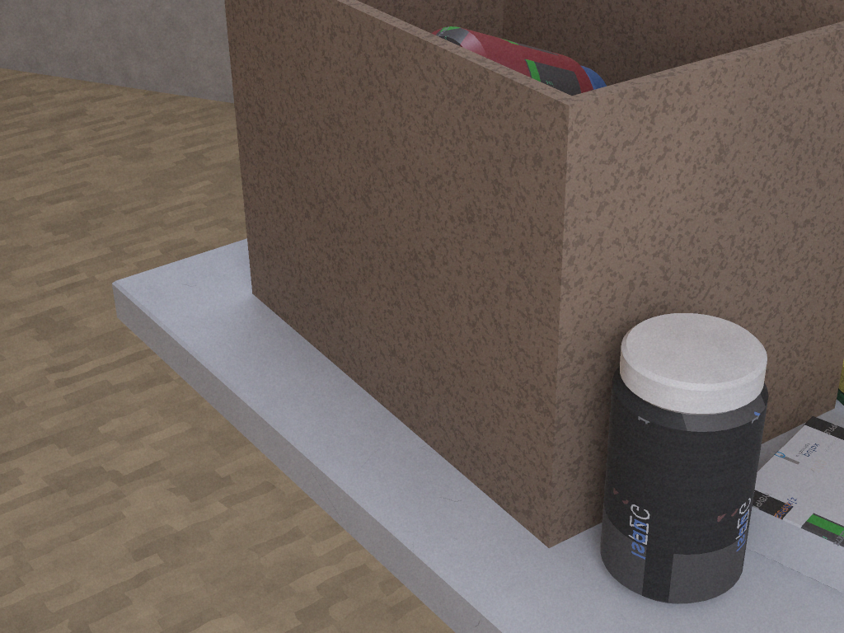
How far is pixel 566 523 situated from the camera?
596 mm

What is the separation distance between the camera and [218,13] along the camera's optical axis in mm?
3534

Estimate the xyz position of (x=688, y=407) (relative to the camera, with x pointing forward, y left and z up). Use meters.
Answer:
(0.506, -0.106, -0.036)

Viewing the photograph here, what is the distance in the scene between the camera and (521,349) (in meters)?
0.564

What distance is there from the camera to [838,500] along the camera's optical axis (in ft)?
1.910

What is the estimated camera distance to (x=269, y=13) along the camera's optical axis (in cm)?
67.3

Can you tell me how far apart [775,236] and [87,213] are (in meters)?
2.635

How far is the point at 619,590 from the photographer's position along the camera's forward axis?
571 millimetres

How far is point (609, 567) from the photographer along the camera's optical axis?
571 millimetres

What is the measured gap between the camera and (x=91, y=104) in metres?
3.669

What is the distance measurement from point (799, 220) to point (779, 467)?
0.387 feet

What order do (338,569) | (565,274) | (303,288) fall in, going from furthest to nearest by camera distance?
(338,569) → (303,288) → (565,274)

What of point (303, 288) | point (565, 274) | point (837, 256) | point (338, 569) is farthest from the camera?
point (338, 569)

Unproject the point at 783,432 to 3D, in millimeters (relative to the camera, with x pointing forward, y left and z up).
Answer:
(671, -192, -61)

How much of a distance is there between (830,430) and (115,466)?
171.9cm

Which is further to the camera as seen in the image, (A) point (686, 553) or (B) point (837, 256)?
(B) point (837, 256)

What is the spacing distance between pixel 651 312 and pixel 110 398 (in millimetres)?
1919

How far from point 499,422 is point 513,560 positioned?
64mm

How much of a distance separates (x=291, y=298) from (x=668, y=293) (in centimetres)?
27.1

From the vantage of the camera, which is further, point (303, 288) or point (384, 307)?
point (303, 288)

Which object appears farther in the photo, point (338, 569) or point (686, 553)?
point (338, 569)

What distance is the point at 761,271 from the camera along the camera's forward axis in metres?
0.600

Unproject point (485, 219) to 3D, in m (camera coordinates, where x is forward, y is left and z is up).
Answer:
(0.557, -0.028, 0.043)
